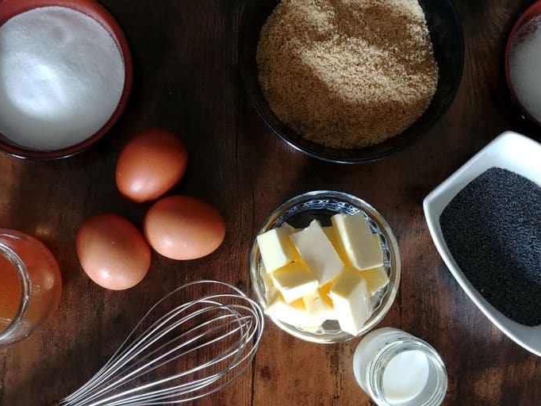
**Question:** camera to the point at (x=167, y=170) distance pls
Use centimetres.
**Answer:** About 54.5 centimetres.

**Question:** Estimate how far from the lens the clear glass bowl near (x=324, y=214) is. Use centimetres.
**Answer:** Estimated at 58.5 centimetres.

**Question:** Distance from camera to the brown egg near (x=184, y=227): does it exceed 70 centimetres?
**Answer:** no

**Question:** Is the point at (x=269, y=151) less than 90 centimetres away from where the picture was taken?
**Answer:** yes

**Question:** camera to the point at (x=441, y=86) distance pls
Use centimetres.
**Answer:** It's about 56.9 centimetres away.

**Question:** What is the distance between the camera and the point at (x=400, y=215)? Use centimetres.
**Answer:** Approximately 58.7 centimetres.

